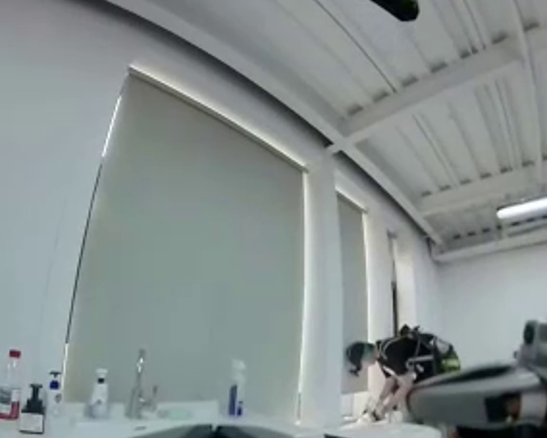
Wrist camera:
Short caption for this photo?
Bottles and faucet by covered windows
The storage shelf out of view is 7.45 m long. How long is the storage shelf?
The storage shelf is 7.45 m long.
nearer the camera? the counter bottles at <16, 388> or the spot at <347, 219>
counter bottles at <16, 388>
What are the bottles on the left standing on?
Counter
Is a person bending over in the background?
Yes, on the right
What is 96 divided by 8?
96 divided by 8 is 12.
